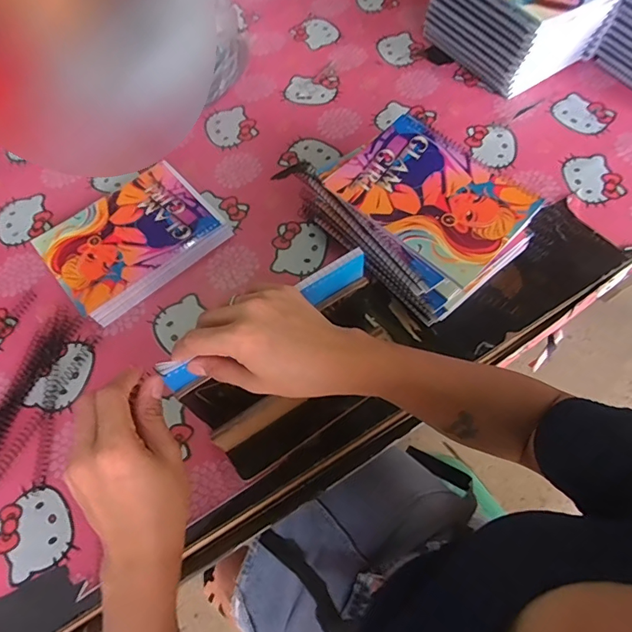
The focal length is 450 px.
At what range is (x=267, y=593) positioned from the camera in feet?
2.10

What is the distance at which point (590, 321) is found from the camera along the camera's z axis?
1.54 metres

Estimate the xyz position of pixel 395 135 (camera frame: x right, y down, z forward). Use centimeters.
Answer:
(9.6, -21.7, 54.1)

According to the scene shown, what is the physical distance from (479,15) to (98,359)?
2.301 ft

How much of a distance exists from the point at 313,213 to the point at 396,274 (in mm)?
141

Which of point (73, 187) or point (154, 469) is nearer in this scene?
point (154, 469)

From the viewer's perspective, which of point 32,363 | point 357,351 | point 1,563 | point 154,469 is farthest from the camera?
point 32,363

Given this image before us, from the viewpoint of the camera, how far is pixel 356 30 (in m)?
0.78

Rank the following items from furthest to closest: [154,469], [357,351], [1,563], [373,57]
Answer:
[373,57] → [1,563] → [357,351] → [154,469]

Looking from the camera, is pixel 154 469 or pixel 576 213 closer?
pixel 154 469

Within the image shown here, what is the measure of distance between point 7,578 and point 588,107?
37.02 inches

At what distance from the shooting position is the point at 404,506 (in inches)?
22.67

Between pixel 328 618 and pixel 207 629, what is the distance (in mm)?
929

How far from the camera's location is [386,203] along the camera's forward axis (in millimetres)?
495

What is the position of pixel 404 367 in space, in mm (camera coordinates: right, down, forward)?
(70, 41, 355)

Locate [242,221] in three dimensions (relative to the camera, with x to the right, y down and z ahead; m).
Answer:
(-0.100, -0.127, 0.607)

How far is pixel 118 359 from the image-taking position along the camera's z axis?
20.54 inches

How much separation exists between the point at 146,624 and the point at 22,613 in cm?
21.7

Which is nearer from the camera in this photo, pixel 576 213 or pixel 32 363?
pixel 32 363

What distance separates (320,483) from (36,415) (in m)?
0.32

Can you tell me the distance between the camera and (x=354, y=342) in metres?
0.34

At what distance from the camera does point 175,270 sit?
557 millimetres

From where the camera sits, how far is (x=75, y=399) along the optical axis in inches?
19.87
